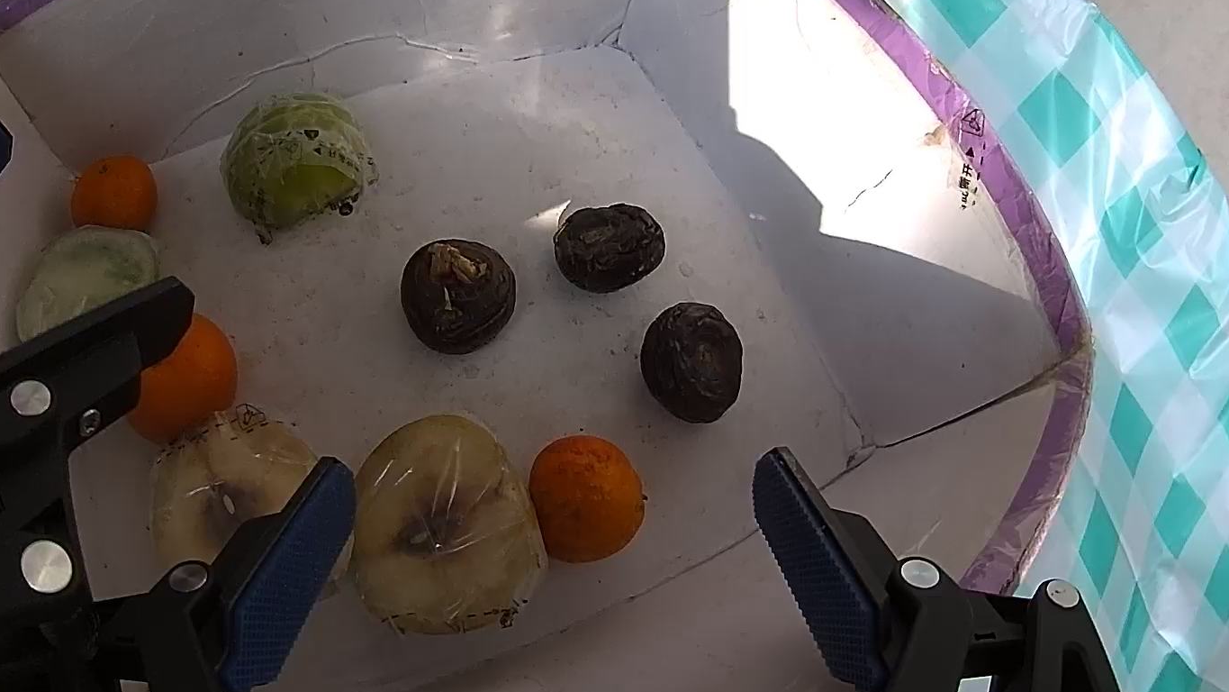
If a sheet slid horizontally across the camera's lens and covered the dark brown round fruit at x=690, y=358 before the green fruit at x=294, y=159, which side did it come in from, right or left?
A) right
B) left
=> A
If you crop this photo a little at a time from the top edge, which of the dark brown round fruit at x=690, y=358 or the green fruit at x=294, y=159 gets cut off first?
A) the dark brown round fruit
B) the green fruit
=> B
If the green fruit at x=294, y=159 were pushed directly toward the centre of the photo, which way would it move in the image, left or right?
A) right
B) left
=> A
